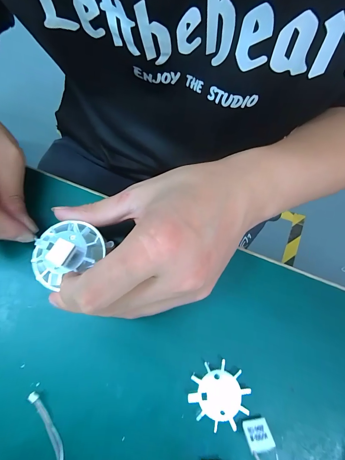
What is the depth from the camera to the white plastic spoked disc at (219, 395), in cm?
16.4
